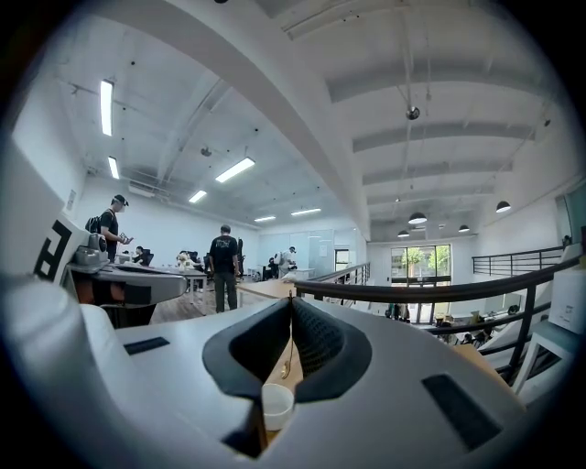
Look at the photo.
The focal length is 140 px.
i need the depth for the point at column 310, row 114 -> 1.06 m
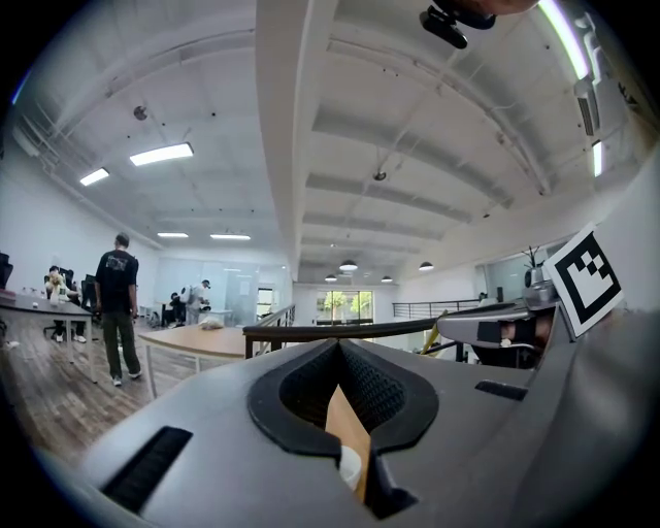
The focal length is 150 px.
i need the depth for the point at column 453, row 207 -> 4.04 m
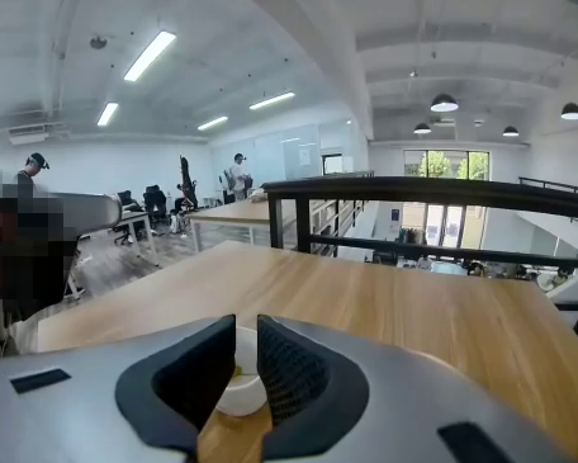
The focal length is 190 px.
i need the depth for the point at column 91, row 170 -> 3.34 m
